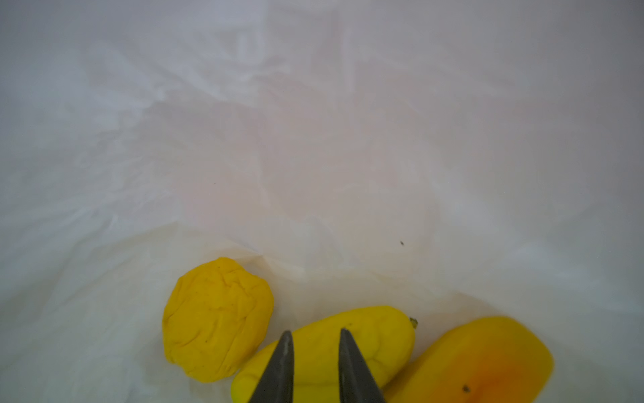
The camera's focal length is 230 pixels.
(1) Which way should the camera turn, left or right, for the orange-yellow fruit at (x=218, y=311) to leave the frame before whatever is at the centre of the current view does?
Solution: right
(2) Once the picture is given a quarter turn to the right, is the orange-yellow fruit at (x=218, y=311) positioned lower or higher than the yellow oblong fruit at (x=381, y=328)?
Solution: higher
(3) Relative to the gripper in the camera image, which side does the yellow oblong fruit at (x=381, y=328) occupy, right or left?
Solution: right
